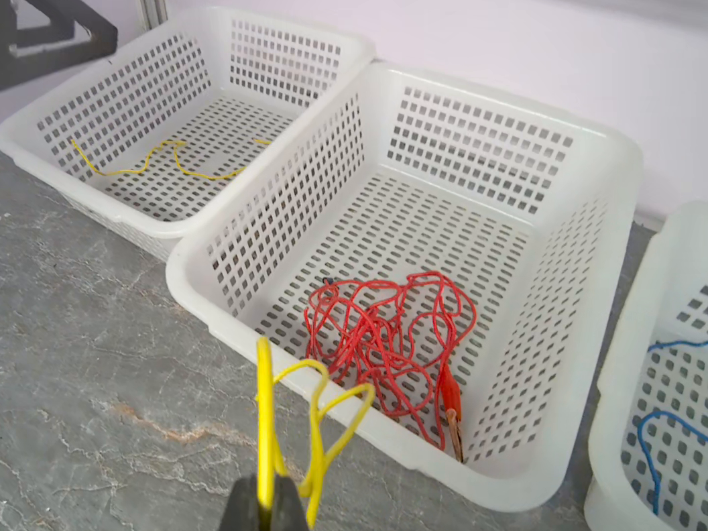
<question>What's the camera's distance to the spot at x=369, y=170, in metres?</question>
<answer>approximately 0.534 meters</answer>
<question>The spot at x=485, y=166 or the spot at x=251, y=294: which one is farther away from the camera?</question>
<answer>the spot at x=485, y=166</answer>
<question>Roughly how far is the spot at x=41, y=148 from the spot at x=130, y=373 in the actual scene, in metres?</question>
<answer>approximately 0.246 meters</answer>
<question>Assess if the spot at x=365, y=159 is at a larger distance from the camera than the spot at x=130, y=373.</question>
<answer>yep</answer>
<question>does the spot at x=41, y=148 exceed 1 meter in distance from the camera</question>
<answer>nope</answer>
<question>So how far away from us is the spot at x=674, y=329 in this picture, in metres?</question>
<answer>approximately 0.444 meters</answer>
